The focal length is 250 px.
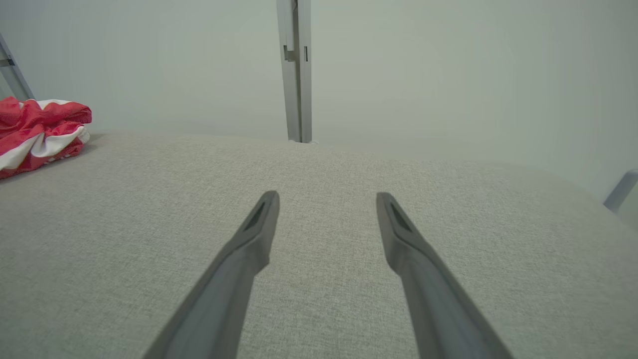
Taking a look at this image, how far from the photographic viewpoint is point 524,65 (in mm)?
564

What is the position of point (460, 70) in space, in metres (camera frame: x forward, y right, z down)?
(0.595, 0.346, -0.266)

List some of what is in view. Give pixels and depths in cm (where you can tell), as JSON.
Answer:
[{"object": "post", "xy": [291, 69], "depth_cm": 66.6}, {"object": "garment", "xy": [39, 130]}]

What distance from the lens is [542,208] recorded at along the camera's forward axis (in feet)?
0.973

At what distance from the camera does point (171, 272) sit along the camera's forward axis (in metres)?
0.213

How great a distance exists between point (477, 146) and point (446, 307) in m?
0.756

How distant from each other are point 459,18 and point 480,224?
20.23 inches

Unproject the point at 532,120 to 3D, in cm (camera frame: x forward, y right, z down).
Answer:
(62.2, 55.1, -15.2)

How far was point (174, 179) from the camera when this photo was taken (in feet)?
1.086

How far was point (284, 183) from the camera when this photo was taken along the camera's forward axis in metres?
0.322

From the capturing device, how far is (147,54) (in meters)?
0.705

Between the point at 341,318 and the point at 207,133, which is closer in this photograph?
the point at 341,318

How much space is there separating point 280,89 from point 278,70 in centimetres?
4.9

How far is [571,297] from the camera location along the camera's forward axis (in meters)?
0.196

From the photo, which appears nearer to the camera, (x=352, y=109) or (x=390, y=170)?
(x=390, y=170)

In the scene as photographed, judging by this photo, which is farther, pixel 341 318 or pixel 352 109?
pixel 352 109

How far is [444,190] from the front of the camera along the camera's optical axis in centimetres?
32.0

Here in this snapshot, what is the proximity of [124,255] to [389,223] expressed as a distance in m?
0.258
